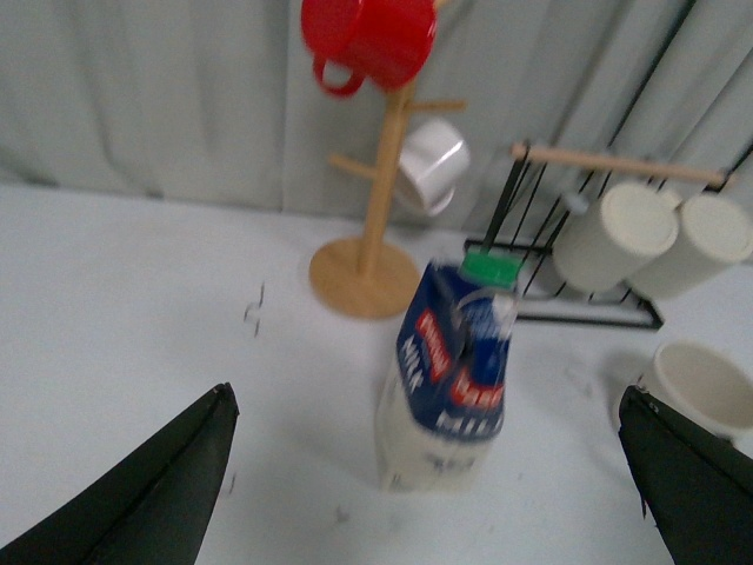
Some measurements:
The milk near x=454, y=377 lies to the gripper's right.
Measured at the fingertips, my distance to the cup near x=706, y=384 is 44.4 centimetres.
The distance between the camera and the milk near x=454, y=377 comes out to 25.6 centimetres.
